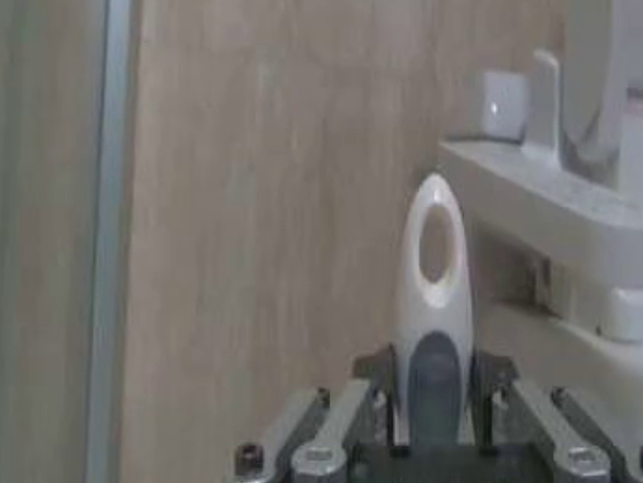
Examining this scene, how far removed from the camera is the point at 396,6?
2.574 feet

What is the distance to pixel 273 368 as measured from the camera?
774mm

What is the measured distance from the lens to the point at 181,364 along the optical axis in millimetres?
764

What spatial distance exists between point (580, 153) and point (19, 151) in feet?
1.69

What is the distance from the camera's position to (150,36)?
29.87 inches

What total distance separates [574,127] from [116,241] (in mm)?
531

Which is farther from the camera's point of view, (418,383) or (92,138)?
(92,138)

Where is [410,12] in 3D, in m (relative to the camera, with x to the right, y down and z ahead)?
(0.120, -0.229, 0.787)

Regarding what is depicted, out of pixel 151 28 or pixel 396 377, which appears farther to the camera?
pixel 151 28

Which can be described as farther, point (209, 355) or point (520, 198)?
point (209, 355)

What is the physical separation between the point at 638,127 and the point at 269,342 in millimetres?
476

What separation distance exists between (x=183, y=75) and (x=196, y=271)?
179mm

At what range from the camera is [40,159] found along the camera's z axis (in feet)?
2.15

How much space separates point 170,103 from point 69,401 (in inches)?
10.85

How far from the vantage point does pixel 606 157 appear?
18.36 inches

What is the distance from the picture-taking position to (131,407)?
0.76 m

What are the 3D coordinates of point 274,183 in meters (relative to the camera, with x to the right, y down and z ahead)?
(-0.055, -0.055, 0.773)

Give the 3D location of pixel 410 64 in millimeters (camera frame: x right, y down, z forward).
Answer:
(120, -176, 789)

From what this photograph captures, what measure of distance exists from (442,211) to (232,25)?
62.7 centimetres

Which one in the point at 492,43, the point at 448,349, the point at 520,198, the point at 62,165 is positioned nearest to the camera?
the point at 448,349

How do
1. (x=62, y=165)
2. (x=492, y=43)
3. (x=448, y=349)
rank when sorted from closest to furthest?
1. (x=448, y=349)
2. (x=62, y=165)
3. (x=492, y=43)

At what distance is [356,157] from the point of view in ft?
2.57

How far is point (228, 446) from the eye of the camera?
771 mm
